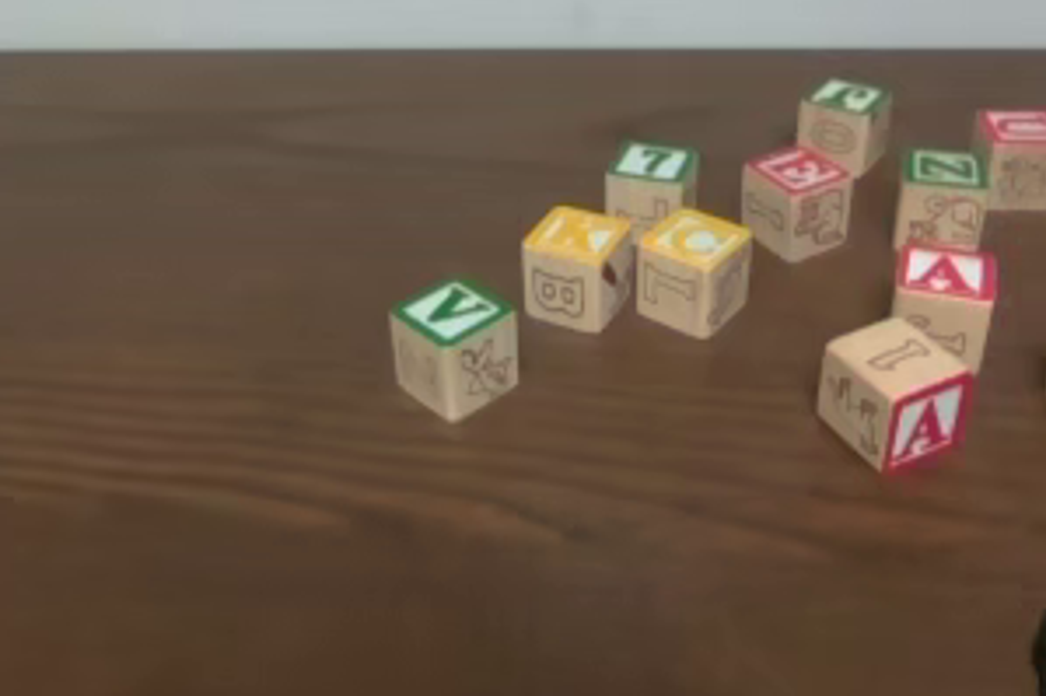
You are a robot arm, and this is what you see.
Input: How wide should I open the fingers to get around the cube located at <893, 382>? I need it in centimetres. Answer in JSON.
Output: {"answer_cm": 4.7}
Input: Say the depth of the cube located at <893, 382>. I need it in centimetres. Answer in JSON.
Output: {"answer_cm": 32.2}
